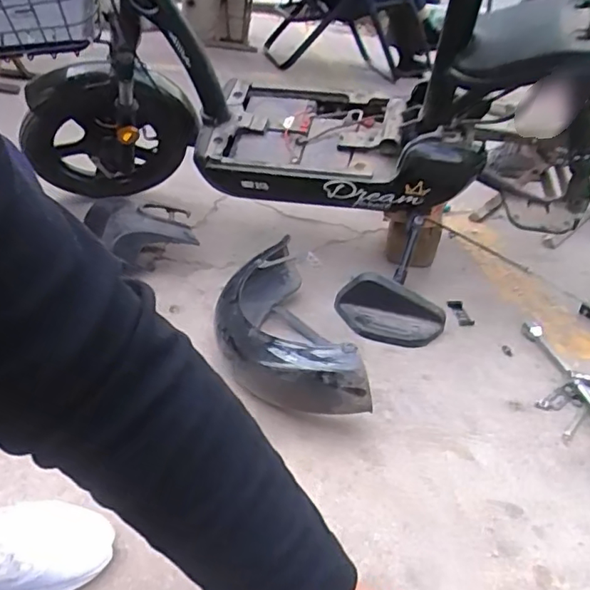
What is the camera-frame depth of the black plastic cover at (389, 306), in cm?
99.8
